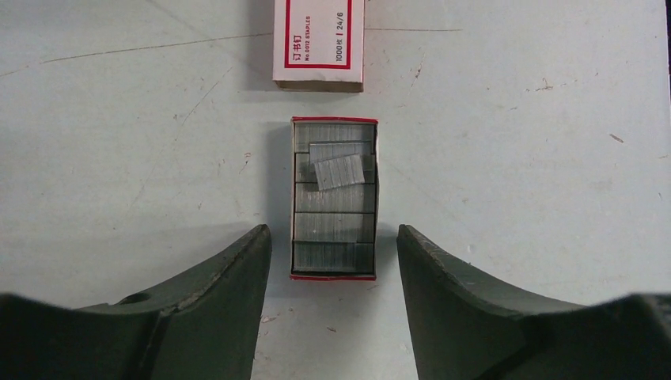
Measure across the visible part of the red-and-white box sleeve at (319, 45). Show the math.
Actual size ≈ 3.7 cm
Edges: (273, 44), (363, 46)
Size in pixels = sqrt((363 - 273)^2 + (46 - 44)^2) = 90 px
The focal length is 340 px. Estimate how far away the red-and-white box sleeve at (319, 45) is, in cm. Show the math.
Depth = focal length * actual size / size in pixels = 340 * 3.7 / 90 = 14.0 cm
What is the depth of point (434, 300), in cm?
9.3
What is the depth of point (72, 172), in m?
0.154
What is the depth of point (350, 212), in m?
0.142
